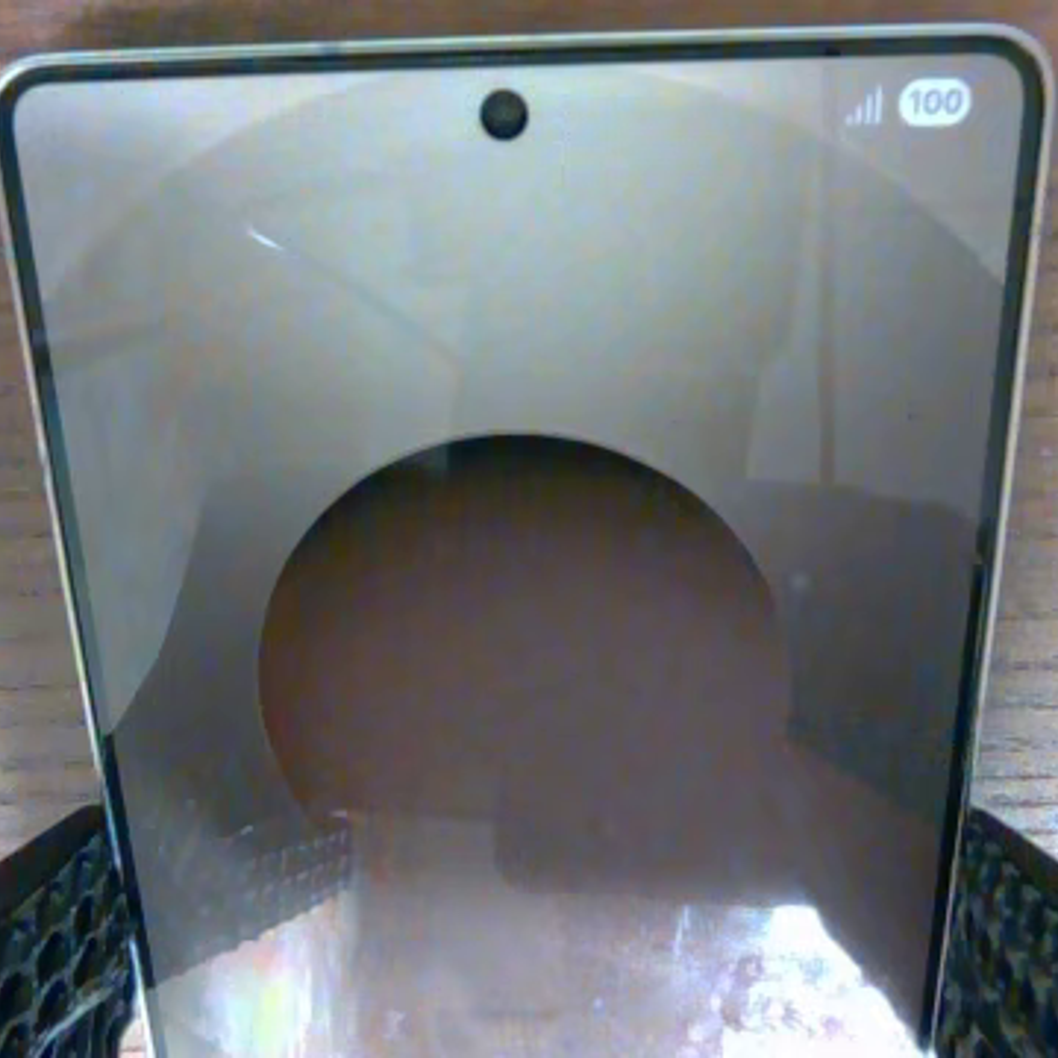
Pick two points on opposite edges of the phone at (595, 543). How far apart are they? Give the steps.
True size ≈ 7.8 cm
Edge pixels: (60, 551), (1000, 537)
Size in the image = √((1000 − 60)² + (551 − 537)²) = 940 px
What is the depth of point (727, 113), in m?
0.067
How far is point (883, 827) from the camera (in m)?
0.088
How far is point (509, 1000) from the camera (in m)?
0.096
